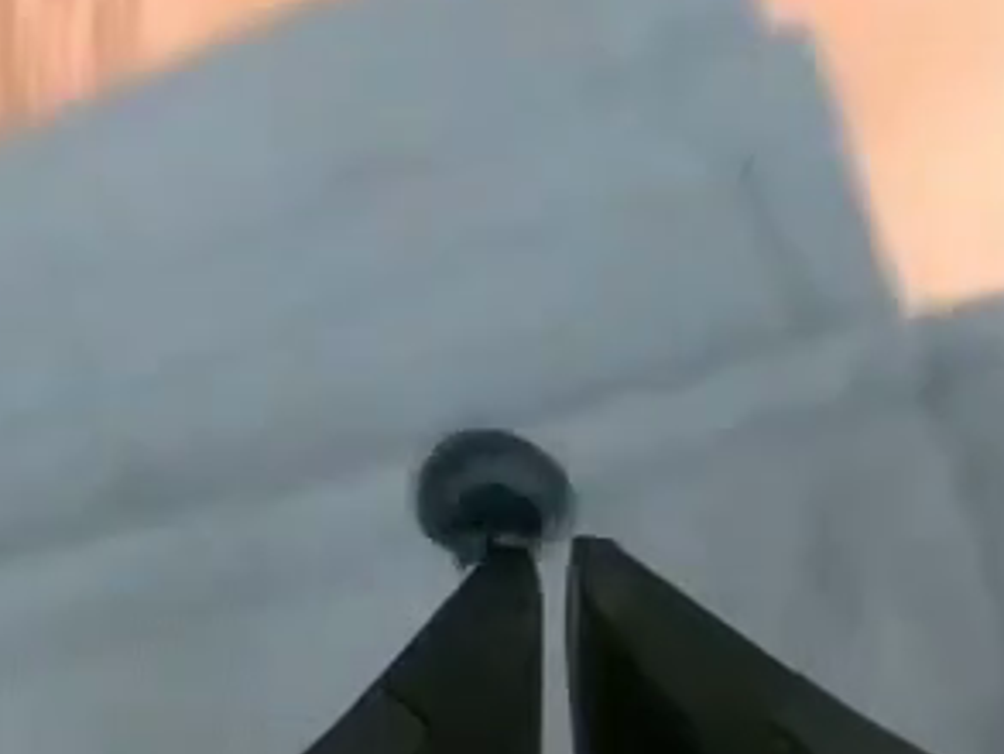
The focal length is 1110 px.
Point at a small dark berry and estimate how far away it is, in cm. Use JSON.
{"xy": [488, 488], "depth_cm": 14.3}
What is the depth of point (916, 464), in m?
0.144
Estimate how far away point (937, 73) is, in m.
0.161
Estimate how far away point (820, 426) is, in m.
0.145
